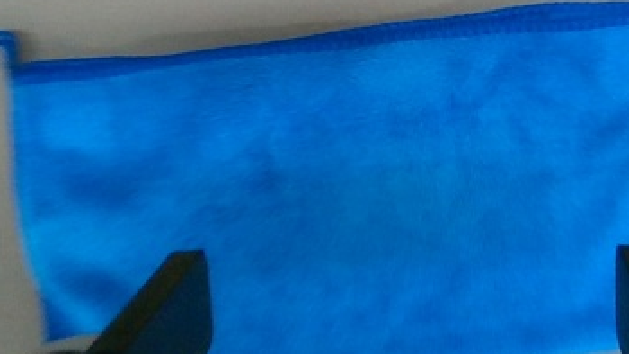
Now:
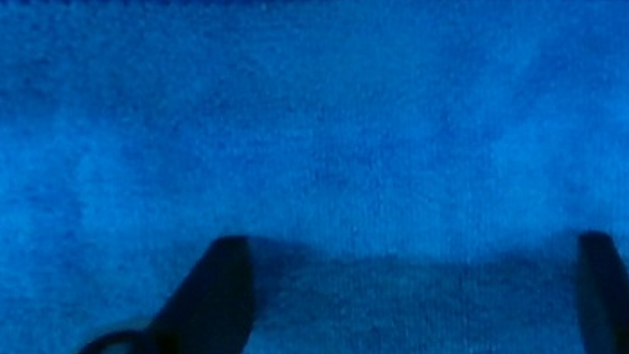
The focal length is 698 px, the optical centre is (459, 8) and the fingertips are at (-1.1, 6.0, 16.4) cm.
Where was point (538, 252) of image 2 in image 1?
[506, 163]
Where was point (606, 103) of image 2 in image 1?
[534, 84]
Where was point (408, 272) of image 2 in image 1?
[440, 179]
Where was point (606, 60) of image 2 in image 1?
[531, 62]
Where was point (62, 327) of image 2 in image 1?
[267, 220]
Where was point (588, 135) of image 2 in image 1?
[526, 101]
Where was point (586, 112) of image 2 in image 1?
[524, 89]
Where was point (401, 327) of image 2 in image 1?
[439, 208]
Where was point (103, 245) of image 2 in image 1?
[284, 176]
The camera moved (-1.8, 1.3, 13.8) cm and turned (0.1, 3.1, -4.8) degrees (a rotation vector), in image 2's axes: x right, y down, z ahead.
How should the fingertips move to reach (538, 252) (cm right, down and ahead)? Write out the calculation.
Same point in image 1: (506, 163)
Lens distortion: small
Corrected for the turn = (506, 163) rotated by (-0.1, -3.1, 4.8) degrees = (455, 166)
Disparity in y = 166 - 252 = -86 px
Pixels from centre = 166 - 8 = 158 px
Depth = (focal length × move down - pixels from centre × move ahead) / disparity = (698 × 1.3 - 158 × 13.8) / (-86) = (907.4 - 2180.4) / (-86) = -1273 / (-86) = 14.8 cm
Right of the camera = (x - centre x) × depth / focal length = (538 - 459) × 14.8 / 698 = 1.7 cm
Down from the camera = (y - centre y) × depth / focal length = (252 - 8) × 14.8 / 698 = 5.2 cm
From the fingertips = (right, down, depth) - fingertips = (1.7, 5.2, 14.8) - (-1.1, 6.0, 16.4) = (2.8, -0.8, -1.6) cm
Between the fingers? maybe
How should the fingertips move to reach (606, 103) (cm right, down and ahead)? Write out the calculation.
Same point in image 1: (534, 84)
Lens distortion: small
Corrected for the turn = (534, 84) rotated by (-0.1, -3.1, 4.8) degrees = (489, 89)
Disparity in x = 489 - 606 = -117 px
Pixels from centre = 489 - 459 = 30 px
Depth = (focal length × move right - pixels from centre × move ahead) / disparity = (698 × (-1.8) - 30 × 13.8) / (-117) = (-1256.4 - 414) / (-117) = -1670.4 / (-117) = 14.3 cm
Right of the camera = (x - centre x) × depth / focal length = (606 - 459) × 14.3 / 698 = 3.0 cm
Down from the camera = (y - centre y) × depth / focal length = (103 - 8) × 14.3 / 698 = 1.9 cm
From the fingertips = (right, down, depth) - fingertips = (3.0, 1.9, 14.3) - (-1.1, 6.0, 16.4) = (4.1, -4.1, -2.1) cm
Between the fingers? no
